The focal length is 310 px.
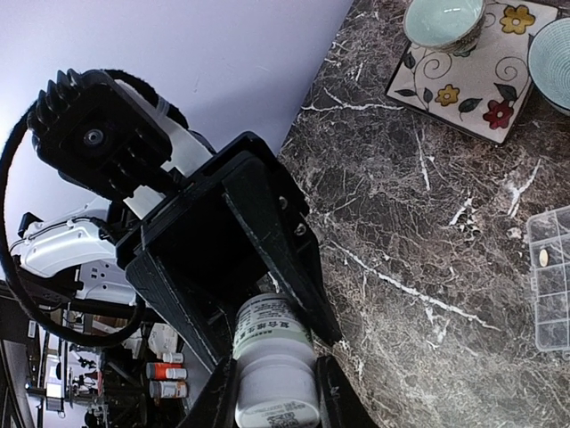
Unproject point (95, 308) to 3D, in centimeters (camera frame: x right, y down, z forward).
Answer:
(-46.7, 24.1, 66.9)

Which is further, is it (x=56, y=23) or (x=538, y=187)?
(x=56, y=23)

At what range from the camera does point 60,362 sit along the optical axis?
71.7 cm

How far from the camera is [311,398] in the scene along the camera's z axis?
0.075 metres

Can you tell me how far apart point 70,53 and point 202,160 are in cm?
52.0

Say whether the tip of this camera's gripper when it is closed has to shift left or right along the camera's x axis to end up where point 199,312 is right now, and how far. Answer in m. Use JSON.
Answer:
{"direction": "left", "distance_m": 0.031}

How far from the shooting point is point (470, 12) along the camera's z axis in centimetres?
26.9

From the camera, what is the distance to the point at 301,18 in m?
0.575

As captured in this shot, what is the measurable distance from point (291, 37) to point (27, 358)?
471.6 centimetres

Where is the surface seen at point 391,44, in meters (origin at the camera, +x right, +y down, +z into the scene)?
(0.194, -0.287, 0.436)

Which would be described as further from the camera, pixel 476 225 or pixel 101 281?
pixel 101 281

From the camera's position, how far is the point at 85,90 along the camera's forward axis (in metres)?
0.077

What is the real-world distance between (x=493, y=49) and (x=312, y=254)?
1.178 ft

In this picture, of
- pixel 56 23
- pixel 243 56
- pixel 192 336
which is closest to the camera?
pixel 192 336

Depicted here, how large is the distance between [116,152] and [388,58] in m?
0.479

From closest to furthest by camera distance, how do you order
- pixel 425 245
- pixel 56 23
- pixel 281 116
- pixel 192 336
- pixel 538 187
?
pixel 192 336 → pixel 538 187 → pixel 425 245 → pixel 56 23 → pixel 281 116

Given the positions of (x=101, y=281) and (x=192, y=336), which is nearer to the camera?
(x=192, y=336)

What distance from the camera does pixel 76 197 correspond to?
0.545 m

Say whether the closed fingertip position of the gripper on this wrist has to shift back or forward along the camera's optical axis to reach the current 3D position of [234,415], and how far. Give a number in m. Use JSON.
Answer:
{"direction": "back", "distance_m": 0.021}

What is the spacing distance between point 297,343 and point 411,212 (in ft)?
1.035

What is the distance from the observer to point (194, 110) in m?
0.584

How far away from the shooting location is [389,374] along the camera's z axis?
1.056 ft

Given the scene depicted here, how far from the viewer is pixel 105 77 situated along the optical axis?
0.081 meters

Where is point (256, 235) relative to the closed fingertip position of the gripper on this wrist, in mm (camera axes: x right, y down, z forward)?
(-8, -44, 23)

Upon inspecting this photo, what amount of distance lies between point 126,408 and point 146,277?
3.488m

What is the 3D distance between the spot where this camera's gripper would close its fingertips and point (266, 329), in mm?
15

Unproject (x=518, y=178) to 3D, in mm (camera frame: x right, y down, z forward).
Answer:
(254, -38, 249)
